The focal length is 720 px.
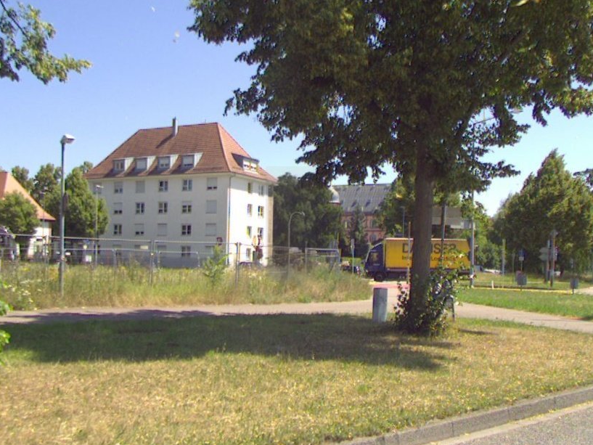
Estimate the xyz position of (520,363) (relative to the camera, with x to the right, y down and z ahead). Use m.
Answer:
(3.09, 1.89, 10.15)

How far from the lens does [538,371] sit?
9.33 meters

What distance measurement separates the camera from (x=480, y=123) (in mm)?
15149

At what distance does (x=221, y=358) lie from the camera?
972 cm

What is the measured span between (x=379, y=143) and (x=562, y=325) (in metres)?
7.09

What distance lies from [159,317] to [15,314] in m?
3.52

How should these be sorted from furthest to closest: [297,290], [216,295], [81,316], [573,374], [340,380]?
[297,290] → [216,295] → [81,316] → [573,374] → [340,380]

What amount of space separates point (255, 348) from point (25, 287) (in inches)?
363

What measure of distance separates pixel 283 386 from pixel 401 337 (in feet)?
19.4

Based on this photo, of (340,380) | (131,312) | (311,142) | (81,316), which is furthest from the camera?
(131,312)

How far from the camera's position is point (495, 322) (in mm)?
17915

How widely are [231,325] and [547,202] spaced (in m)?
57.8

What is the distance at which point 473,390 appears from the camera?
7882mm

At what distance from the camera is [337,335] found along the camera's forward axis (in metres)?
13.3

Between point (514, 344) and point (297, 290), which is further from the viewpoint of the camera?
point (297, 290)

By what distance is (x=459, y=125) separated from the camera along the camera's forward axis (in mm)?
14415

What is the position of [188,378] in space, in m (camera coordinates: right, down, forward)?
(-1.26, 1.74, 8.20)

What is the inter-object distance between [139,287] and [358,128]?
342 inches

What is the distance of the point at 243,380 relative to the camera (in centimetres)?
816

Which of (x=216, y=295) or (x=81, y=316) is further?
(x=216, y=295)

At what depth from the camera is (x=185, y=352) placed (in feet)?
35.1

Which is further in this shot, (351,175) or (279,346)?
(351,175)

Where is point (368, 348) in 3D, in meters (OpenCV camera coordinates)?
(1.17, 1.99, 11.85)
